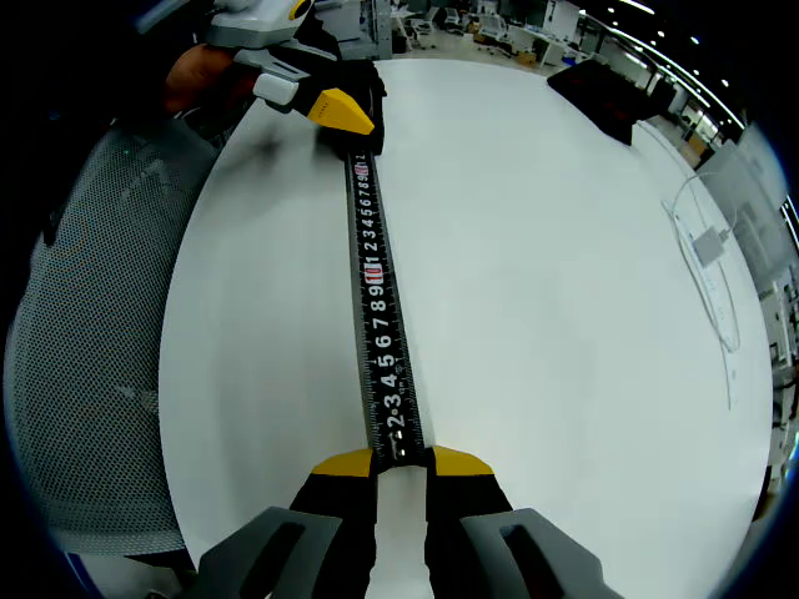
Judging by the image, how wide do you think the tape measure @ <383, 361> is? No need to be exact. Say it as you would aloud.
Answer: two centimetres
